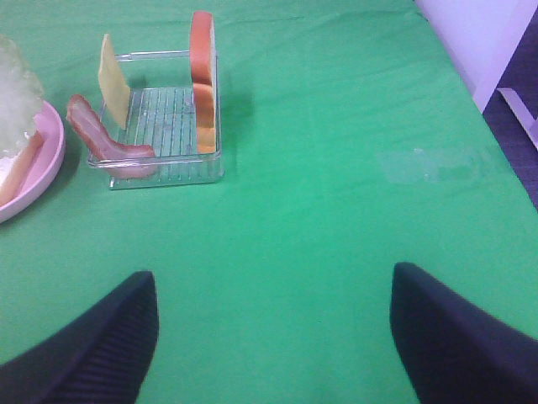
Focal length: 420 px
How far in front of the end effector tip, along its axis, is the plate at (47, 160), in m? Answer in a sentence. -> Along the gripper's pointing direction, the plate at (47, 160) lies ahead of the fingertips by 0.356 m.
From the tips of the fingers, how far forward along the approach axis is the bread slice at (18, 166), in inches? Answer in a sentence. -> The remaining forward travel before the fingers are even with the bread slice at (18, 166) is 13.1 in.
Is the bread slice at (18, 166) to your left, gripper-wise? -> yep
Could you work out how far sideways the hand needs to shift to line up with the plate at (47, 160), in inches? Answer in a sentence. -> The side-to-side move that centers the gripper on the plate at (47, 160) is 9.4 in left.
